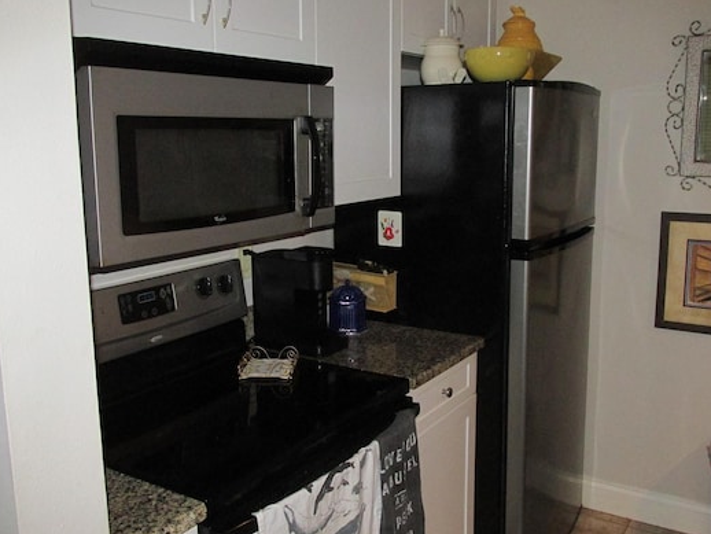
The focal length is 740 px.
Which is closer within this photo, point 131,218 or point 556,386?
point 131,218

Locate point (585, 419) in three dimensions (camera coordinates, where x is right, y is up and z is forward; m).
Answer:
(0.92, -0.61, 2.94)

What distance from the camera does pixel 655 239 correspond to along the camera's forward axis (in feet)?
8.97

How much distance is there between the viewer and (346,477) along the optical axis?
160cm

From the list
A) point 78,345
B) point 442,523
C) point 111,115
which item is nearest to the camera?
point 78,345

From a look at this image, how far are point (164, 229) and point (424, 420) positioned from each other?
3.09 ft

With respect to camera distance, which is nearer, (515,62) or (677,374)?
(515,62)

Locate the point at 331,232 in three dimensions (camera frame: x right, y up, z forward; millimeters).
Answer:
(-82, 117, 2533)

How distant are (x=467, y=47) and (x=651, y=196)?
87cm

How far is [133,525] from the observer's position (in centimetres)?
123

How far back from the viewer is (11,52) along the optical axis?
2.70 ft

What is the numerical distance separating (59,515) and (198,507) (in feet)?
1.18

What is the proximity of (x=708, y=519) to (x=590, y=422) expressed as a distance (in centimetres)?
54

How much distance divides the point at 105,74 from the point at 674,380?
7.69ft

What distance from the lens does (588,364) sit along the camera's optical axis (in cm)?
293

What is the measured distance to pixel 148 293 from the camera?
1841 millimetres

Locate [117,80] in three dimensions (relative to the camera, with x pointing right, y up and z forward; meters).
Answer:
(-0.42, 0.33, 1.33)

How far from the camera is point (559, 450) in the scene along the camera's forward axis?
2.60 meters

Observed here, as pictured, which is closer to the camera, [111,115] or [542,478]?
[111,115]

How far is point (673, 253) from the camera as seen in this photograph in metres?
2.69

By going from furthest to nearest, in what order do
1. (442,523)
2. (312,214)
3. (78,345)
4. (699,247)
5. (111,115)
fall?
1. (699,247)
2. (442,523)
3. (312,214)
4. (111,115)
5. (78,345)

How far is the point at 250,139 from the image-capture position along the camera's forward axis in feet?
5.35

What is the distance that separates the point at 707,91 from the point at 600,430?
1.36 metres
